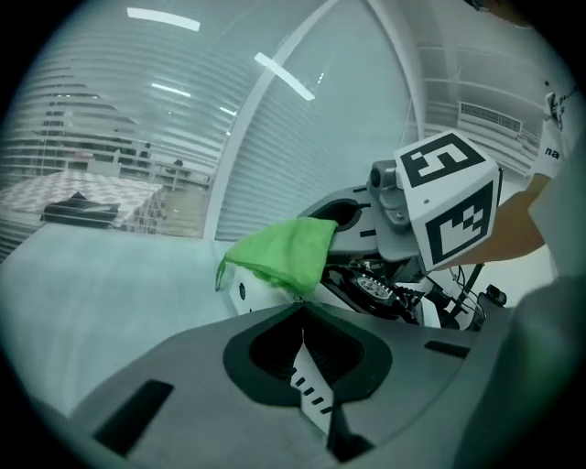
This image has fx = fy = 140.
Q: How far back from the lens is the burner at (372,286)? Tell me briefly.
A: Around 242 mm.
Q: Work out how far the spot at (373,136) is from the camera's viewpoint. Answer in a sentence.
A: It's roughly 632 mm from the lens.
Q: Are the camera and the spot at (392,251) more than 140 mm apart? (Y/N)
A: N.
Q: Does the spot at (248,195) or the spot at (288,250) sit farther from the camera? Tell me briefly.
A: Looks like the spot at (248,195).
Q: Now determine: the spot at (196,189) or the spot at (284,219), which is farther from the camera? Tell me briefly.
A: the spot at (284,219)
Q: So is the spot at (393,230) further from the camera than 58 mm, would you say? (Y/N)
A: Y.
